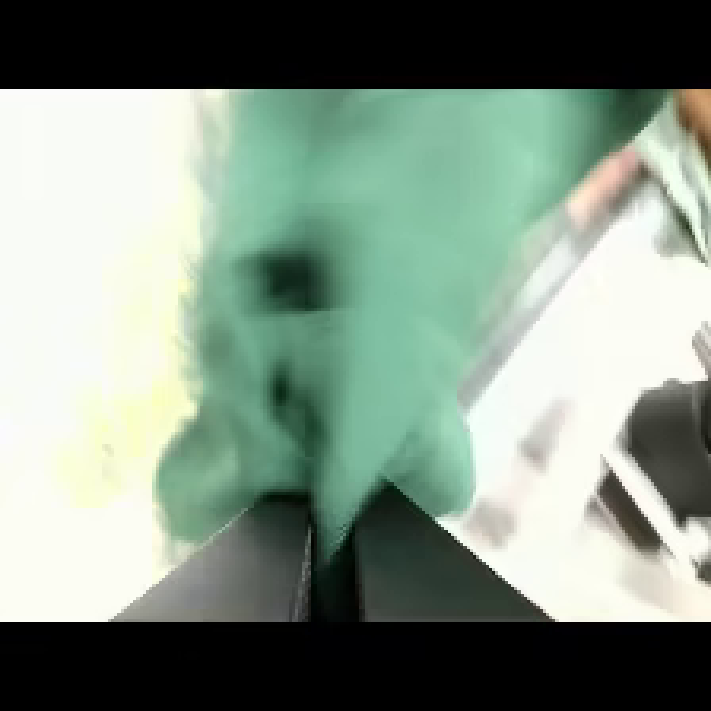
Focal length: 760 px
Measured from the camera, the point at <103, 528> is 48.8 centimetres away.
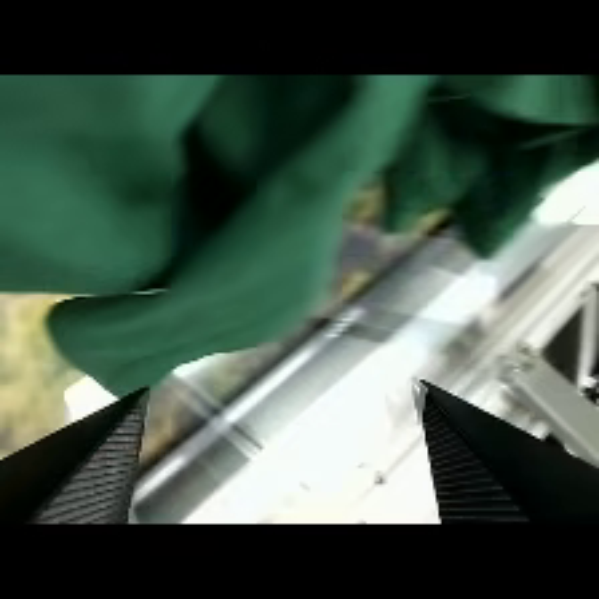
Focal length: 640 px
Measured from the camera, the point at <570, 356> is 57.1 centimetres away.
